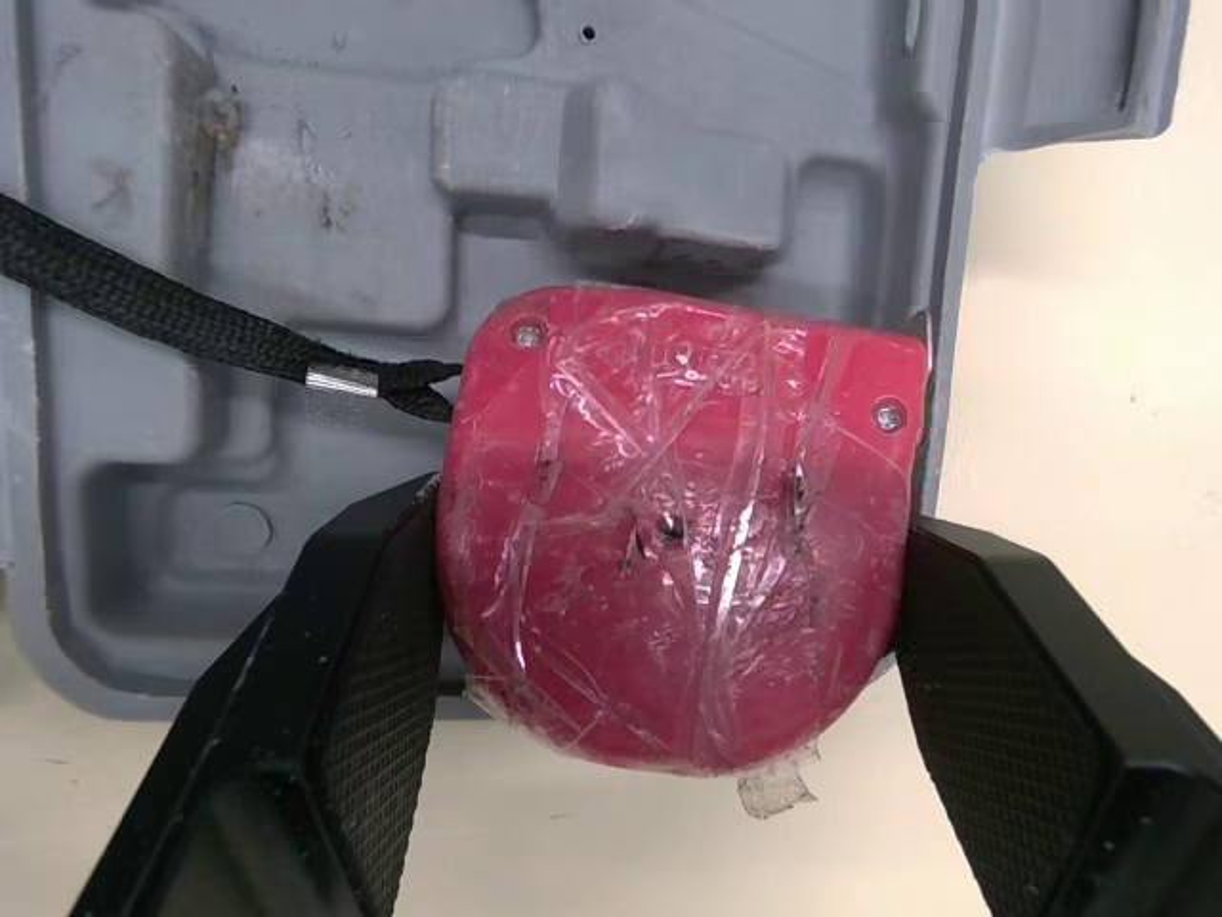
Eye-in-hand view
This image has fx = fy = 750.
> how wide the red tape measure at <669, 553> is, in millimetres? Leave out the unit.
55
